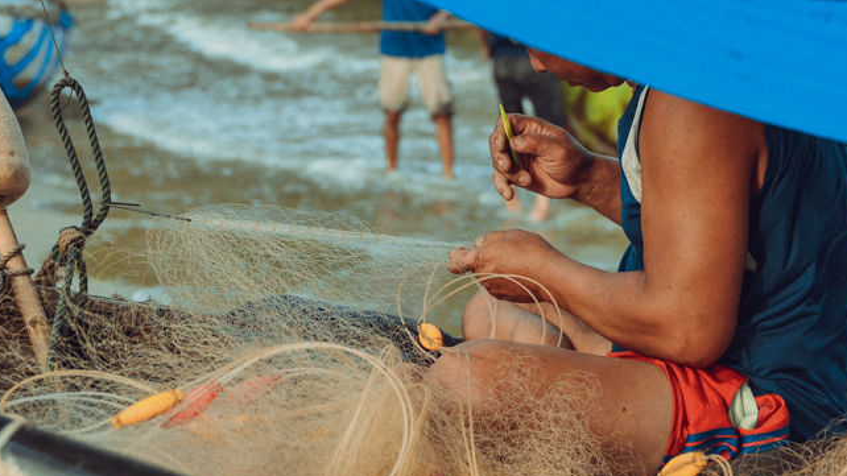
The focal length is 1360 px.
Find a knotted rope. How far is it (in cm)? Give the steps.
Location: (91, 216)
Endpoints: (52, 367), (81, 87)
Size in pixels = sqrt((81 - 52)^2 + (367 - 87)^2) = 281 px
Real size ≈ 42.5 cm
Depth = focal length * real size / size in pixels = 1360 * 42.5 / 281 = 205.7 cm
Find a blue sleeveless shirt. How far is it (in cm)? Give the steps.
Location: (785, 273)
Endpoints: (643, 86), (841, 431)
Size in pixels = sqrt((841 - 643)^2 + (431 - 86)^2) = 398 px
Real size ≈ 59.3 cm
Depth = focal length * real size / size in pixels = 1360 * 59.3 / 398 = 202.6 cm
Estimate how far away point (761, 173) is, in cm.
193.1
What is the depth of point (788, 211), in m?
1.957
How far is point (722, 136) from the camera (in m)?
1.828
